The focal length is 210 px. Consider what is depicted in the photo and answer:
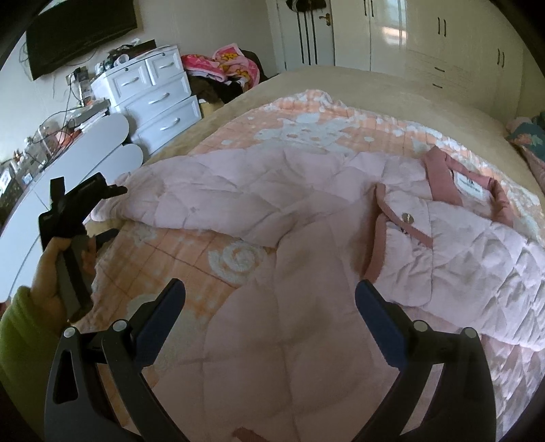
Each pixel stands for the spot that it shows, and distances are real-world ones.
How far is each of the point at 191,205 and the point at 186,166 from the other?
0.116 meters

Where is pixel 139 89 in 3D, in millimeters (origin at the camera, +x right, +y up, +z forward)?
(-743, 749, 815)

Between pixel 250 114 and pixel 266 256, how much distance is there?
0.432 m

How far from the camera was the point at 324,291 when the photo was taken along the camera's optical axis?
0.189 m

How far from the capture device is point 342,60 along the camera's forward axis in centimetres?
170.9

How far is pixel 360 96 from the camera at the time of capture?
61.9 cm

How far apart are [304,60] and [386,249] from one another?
3196mm

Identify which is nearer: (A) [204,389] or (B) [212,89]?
(A) [204,389]

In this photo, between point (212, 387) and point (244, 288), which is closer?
point (212, 387)

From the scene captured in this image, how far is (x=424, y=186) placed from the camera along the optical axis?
0.262 meters

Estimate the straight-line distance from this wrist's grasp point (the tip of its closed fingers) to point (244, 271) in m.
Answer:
0.121

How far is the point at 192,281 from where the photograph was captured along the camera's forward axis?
0.236m

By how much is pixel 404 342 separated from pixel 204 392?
16.7 cm

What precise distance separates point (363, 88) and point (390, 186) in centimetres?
70.6

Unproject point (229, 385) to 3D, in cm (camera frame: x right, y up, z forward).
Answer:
(-3.6, -13.9, 13.6)

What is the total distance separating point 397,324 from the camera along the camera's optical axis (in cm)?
6.4

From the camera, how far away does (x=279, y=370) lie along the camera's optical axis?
14.4cm

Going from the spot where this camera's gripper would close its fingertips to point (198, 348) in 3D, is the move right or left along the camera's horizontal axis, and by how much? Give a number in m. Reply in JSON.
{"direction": "left", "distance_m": 0.070}

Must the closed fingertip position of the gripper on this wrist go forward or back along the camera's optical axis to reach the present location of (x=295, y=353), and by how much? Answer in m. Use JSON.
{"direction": "forward", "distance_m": 0.025}

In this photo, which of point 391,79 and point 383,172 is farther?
point 391,79

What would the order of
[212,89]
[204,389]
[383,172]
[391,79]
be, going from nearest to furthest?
[204,389], [383,172], [391,79], [212,89]

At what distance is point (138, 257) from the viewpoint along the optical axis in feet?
0.858

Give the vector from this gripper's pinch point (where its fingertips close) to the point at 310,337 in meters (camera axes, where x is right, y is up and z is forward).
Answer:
(0.033, -0.064, 0.033)

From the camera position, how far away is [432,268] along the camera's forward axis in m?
0.161

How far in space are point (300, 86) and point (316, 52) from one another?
2.321 m

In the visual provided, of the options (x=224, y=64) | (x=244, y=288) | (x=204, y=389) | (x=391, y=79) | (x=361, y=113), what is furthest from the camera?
(x=224, y=64)

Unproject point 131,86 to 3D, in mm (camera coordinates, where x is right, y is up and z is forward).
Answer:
(-768, 749, 765)
